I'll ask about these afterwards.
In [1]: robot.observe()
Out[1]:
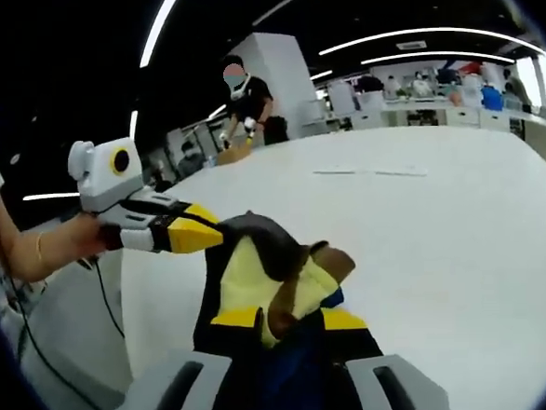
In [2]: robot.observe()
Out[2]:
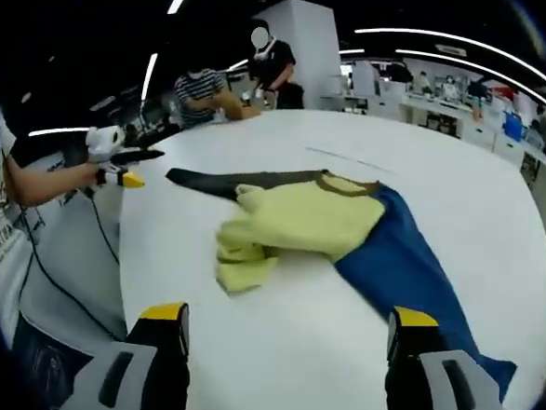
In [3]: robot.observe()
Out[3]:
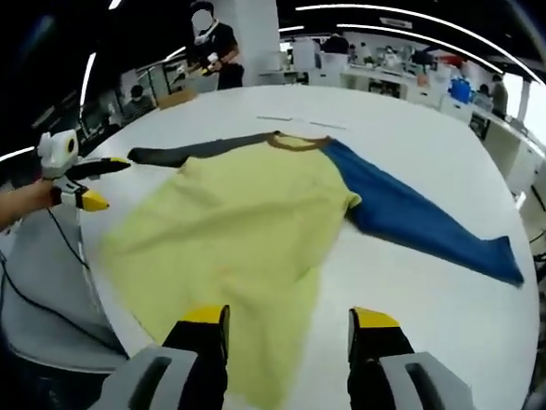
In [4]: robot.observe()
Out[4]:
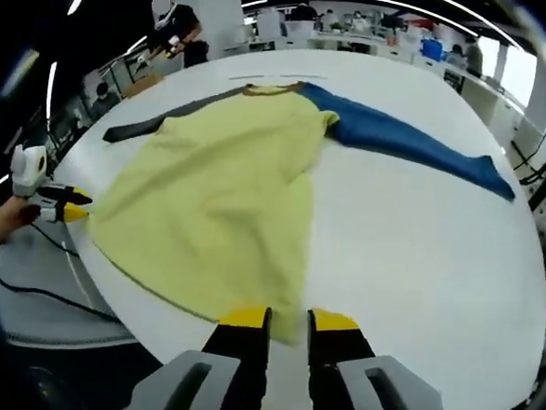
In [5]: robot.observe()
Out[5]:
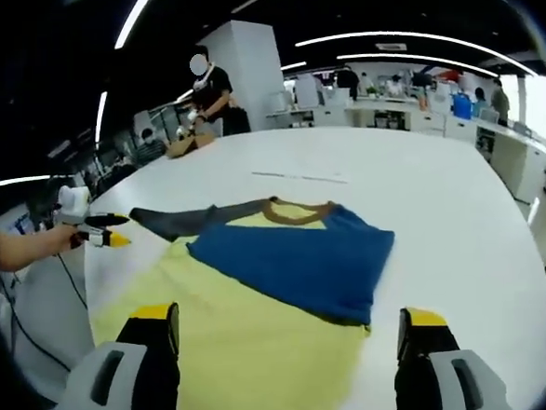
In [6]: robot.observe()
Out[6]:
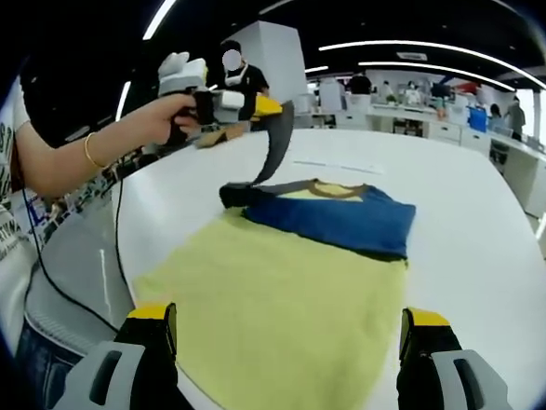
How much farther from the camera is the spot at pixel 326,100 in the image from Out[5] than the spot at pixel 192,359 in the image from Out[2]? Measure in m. 1.99 m
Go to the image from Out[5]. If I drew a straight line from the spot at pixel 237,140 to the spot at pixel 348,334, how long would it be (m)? 1.13 m
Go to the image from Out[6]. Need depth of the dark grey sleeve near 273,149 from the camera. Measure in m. 0.30 m
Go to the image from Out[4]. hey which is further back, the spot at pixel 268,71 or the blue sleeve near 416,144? the spot at pixel 268,71
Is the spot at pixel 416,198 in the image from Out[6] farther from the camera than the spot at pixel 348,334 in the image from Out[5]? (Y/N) Y
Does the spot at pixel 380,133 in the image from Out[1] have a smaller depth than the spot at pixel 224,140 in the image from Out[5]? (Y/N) Y
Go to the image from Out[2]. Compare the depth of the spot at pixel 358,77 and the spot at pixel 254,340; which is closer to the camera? the spot at pixel 254,340
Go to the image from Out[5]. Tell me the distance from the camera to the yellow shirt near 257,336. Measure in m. 0.16 m
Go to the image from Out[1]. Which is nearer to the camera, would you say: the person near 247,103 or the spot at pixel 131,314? the spot at pixel 131,314
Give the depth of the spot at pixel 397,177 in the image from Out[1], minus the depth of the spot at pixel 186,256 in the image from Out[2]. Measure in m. 0.06 m
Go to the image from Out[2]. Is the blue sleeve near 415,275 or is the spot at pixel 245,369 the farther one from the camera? the blue sleeve near 415,275
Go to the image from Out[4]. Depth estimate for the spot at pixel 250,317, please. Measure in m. 0.09 m
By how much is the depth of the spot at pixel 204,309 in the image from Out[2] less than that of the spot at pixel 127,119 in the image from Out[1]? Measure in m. 3.32 m
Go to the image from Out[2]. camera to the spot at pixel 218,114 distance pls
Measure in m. 1.50 m
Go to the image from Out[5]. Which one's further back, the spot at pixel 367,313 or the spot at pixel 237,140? the spot at pixel 237,140
